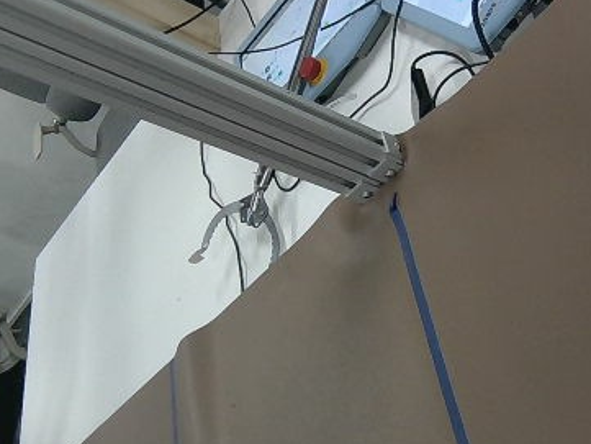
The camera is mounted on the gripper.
Is it the case that the point at [483, 13] is closer to the camera than the point at [495, 421]?
A: No
B: Yes

A

Is it the case that the point at [261, 18] is closer to the camera than the point at [581, 249]?
A: No
B: Yes

A

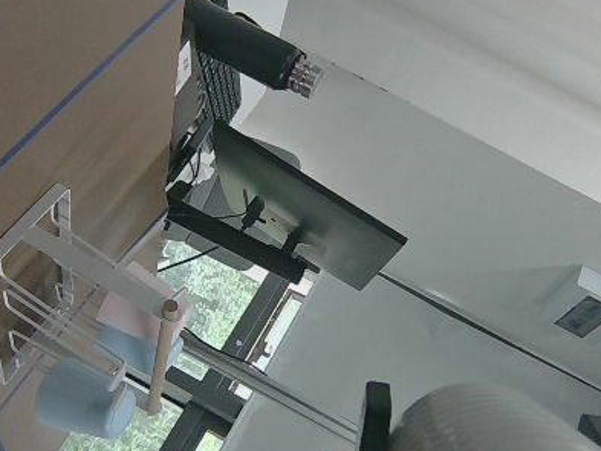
Is it the case that the point at [471, 246] is closer to the camera than the point at [225, 26]?
A: Yes
B: No

B

Is it the case that the point at [306, 216] is closer to the camera than the point at [438, 126]?
A: No
B: Yes

B

